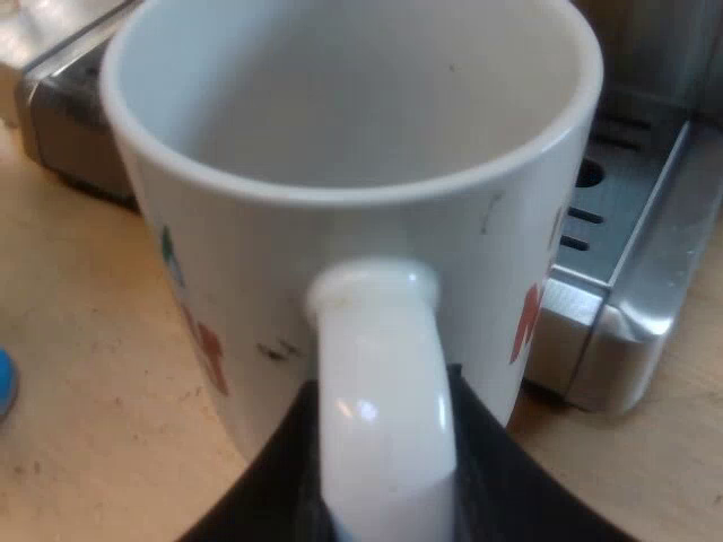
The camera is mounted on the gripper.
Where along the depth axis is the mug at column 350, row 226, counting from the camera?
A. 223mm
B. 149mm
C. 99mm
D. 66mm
C.
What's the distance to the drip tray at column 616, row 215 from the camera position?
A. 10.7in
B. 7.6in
A.
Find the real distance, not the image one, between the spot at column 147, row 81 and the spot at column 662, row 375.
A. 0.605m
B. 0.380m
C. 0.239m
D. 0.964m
C.
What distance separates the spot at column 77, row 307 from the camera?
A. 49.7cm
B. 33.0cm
B.
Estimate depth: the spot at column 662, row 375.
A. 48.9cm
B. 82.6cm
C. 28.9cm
C.
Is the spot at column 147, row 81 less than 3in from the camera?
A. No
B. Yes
A.
